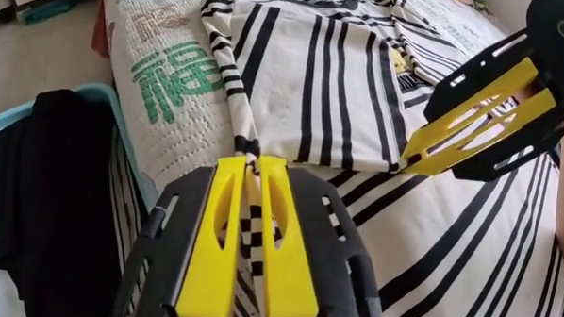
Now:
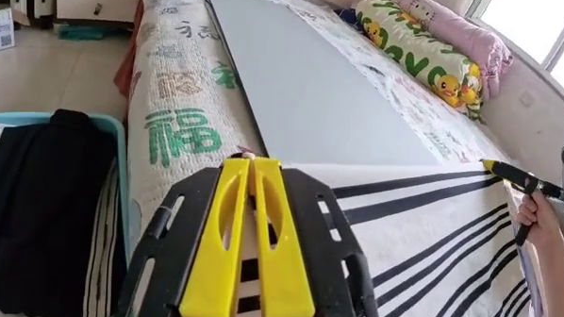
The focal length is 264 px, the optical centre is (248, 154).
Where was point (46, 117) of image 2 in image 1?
[28, 108]
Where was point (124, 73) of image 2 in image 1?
[99, 33]
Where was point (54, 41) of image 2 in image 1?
[21, 30]
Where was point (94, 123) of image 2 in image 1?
[81, 96]
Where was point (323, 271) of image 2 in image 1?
on the gripper
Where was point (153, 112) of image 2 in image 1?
[138, 61]
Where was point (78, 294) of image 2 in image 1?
[117, 287]
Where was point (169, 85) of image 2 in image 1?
[149, 25]
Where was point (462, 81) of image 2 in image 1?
out of view
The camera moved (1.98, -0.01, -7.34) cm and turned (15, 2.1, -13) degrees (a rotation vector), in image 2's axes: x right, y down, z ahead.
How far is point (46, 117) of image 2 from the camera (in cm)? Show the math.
In image 1: (28, 108)
Lens distortion: too large to triangulate
Depth by eye ≈ 58.1 cm
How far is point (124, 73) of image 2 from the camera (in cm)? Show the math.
In image 1: (99, 33)
Lens distortion: too large to triangulate
Depth by eye ≈ 102.9 cm
